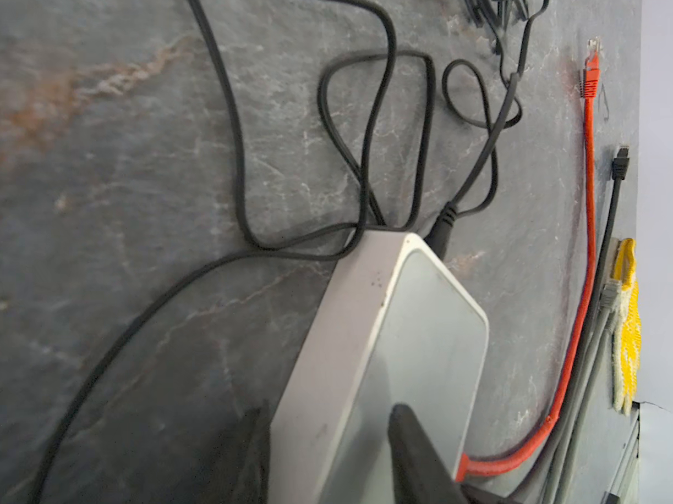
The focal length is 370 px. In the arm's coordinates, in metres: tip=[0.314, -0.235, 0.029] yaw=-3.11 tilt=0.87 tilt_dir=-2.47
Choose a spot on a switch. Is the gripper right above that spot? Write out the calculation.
Switch: pixel (405, 341)
Spot straight below the gripper: (318, 434)
Gap right in the image ≈ 0.025 m
Gap up in the image ≈ 0.019 m
Image right, in the arm's axes = (cos(yaw), sin(yaw)) = (cos(-3.11), sin(-3.11)) = (-1.000, -0.032)
Image up, in the arm's axes = (-sin(yaw), cos(yaw)) = (0.032, -1.000)
Move = gap right * image right + gap up * image up = 0.025 * (-1.000, -0.032) + 0.019 * (0.032, -1.000) = (-0.024, -0.020) m
Target = tip + move = (0.314, -0.235) + (-0.024, -0.020) = (0.290, -0.255) m
Length of the move = sqrt((-0.024)^2 + (-0.020)^2) = 0.031 m
Lined up (within 0.02 m)? 0.031 >= 0.02, so no
